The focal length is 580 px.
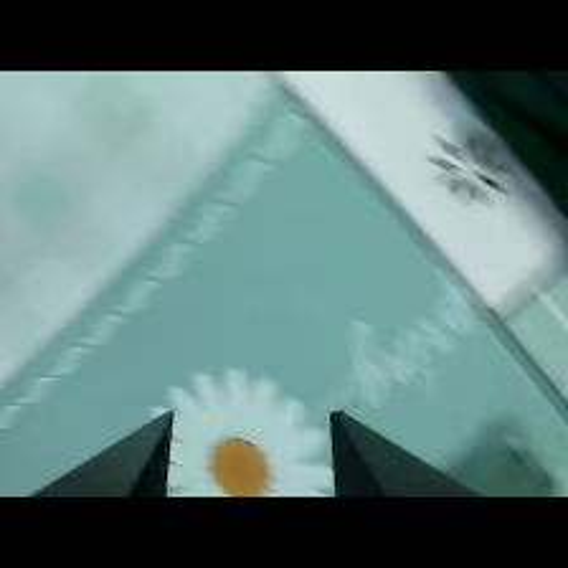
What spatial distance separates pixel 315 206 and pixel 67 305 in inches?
6.94

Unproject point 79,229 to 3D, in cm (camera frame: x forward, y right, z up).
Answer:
(38.1, -10.9, 5.7)

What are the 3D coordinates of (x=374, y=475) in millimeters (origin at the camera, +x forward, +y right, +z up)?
(151, 33, -41)

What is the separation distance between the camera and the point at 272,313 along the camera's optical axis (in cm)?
35.7

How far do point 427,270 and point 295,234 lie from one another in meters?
0.080

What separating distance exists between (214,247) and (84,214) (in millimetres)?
90

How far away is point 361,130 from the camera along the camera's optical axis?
0.342 metres

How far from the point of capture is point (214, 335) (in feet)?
1.197

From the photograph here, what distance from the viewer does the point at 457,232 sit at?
33.4 cm

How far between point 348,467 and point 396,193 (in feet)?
0.693

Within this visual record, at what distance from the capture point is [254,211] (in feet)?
1.171

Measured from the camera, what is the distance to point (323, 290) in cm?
35.1

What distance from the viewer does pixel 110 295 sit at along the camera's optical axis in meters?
0.380

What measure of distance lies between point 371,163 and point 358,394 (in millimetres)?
137

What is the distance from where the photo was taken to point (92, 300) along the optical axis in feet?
1.260

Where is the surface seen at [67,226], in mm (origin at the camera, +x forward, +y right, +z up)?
(383, -118, 59)

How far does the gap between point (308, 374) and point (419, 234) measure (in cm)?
10.6

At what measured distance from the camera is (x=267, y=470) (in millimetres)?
364
